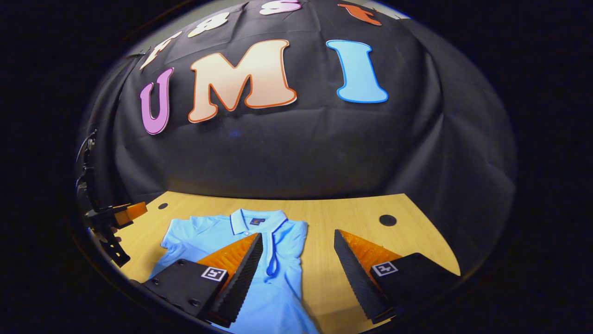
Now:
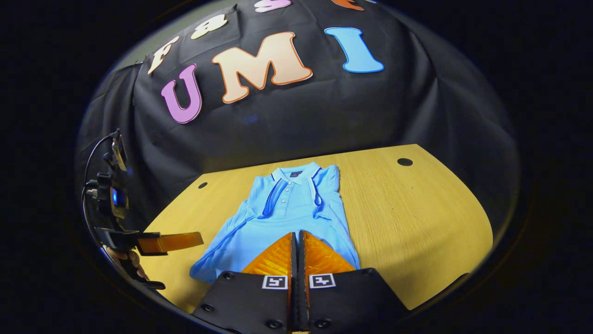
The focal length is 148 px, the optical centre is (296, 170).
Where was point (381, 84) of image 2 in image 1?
[379, 119]
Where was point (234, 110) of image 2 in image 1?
[200, 130]
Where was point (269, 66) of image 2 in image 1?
[246, 82]
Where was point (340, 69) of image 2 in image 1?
[332, 95]
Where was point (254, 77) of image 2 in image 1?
[226, 94]
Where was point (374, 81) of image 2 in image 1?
[371, 116]
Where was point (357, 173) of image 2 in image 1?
[328, 232]
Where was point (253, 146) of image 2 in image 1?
[216, 176]
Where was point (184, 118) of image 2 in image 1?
[152, 128]
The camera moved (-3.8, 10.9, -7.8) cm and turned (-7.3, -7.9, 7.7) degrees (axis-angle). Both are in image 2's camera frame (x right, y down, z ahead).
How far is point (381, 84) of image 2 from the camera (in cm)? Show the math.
In image 1: (379, 119)
Lens distortion: too large to triangulate
Estimated depth ≈ 39.8 cm
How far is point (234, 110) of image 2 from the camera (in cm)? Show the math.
In image 1: (200, 130)
Lens distortion: too large to triangulate
Estimated depth ≈ 49.4 cm
